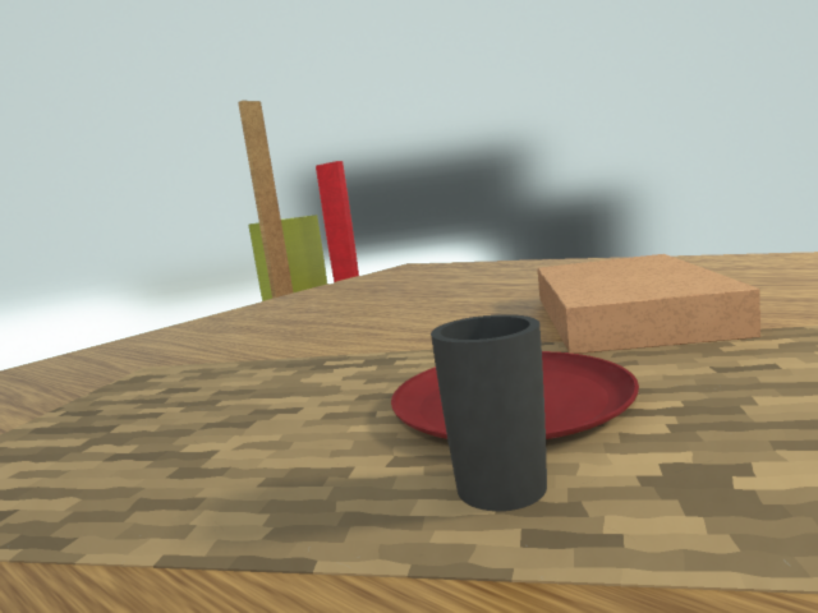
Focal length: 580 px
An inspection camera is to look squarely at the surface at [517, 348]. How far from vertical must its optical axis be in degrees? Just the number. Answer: 89
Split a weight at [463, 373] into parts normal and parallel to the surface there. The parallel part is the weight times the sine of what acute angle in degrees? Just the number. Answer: 88
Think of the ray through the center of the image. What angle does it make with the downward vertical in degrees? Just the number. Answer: 79
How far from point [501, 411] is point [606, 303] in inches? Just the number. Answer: 9.2
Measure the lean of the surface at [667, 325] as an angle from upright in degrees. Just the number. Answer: 0
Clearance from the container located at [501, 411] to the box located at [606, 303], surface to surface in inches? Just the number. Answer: 7.1
